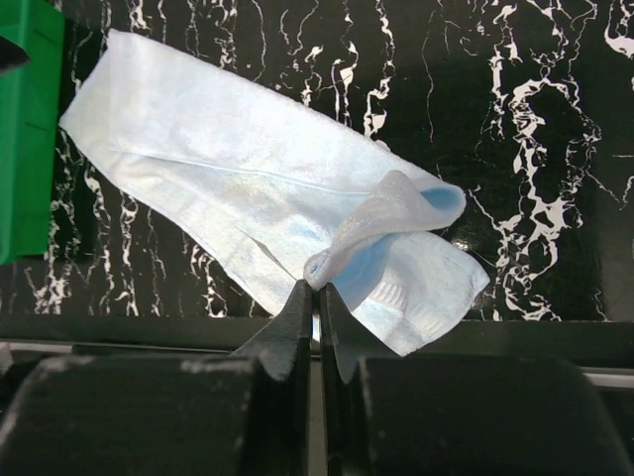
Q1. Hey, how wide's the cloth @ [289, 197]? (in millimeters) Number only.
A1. 203

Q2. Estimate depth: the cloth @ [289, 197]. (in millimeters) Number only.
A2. 421

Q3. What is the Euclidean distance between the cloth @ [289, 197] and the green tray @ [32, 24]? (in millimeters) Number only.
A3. 420

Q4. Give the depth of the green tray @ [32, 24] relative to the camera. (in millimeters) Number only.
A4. 497

